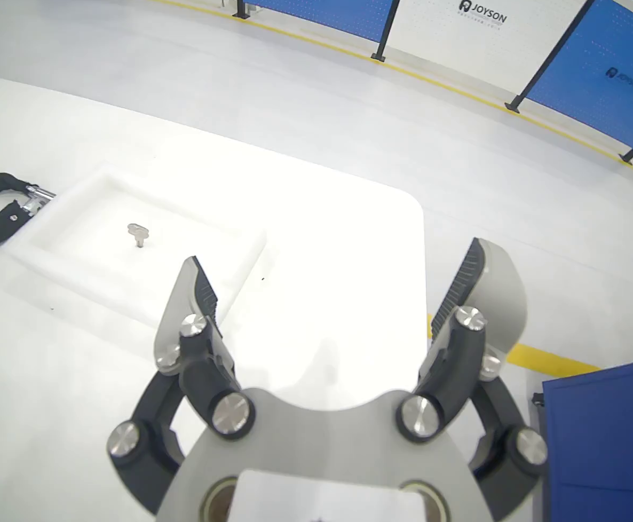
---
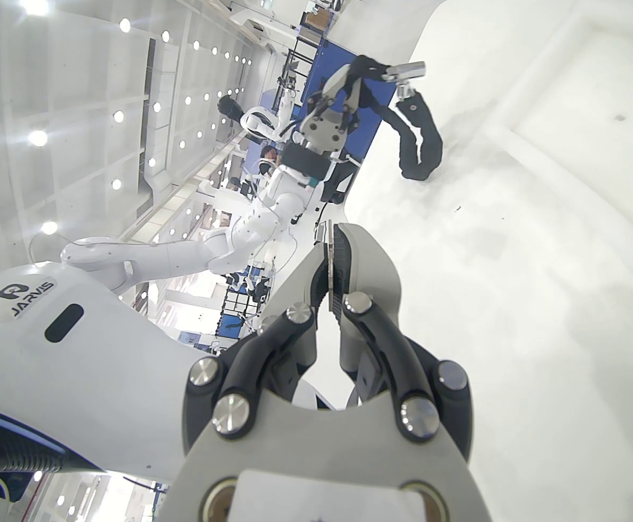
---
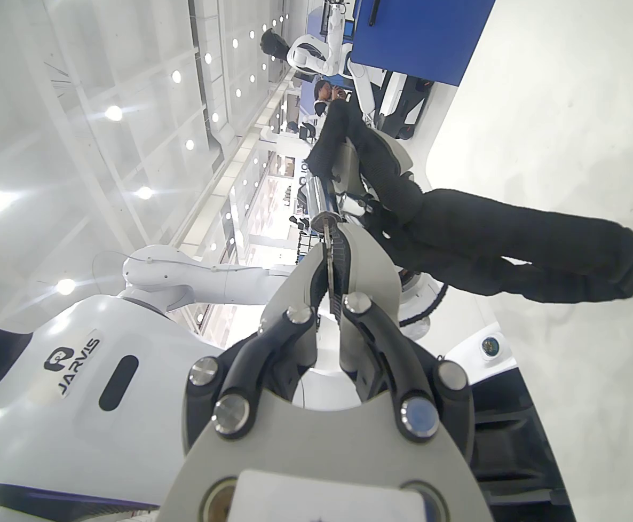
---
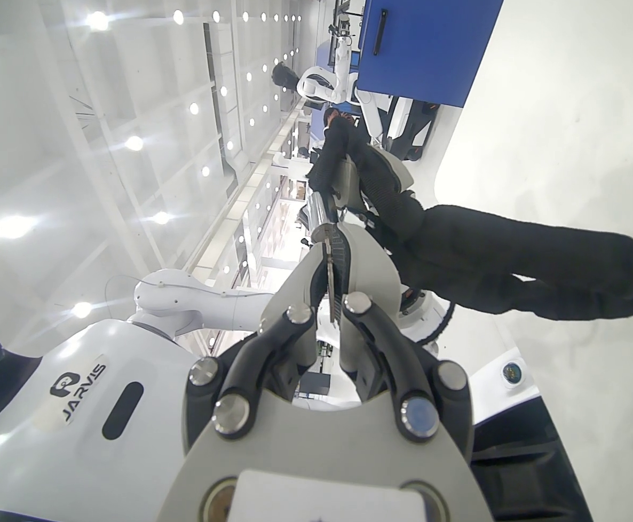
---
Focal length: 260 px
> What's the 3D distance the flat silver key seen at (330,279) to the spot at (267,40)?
704.2 cm
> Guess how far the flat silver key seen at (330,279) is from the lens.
11.7 cm
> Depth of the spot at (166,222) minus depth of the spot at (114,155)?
110.0 cm
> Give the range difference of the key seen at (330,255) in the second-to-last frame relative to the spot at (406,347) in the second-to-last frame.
4.3 cm
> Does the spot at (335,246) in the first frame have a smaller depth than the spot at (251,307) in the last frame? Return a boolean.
true
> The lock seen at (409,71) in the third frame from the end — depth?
30.9 cm
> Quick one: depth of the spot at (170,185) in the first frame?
39.9 cm
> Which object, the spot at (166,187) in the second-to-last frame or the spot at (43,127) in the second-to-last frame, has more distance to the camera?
the spot at (166,187) in the second-to-last frame
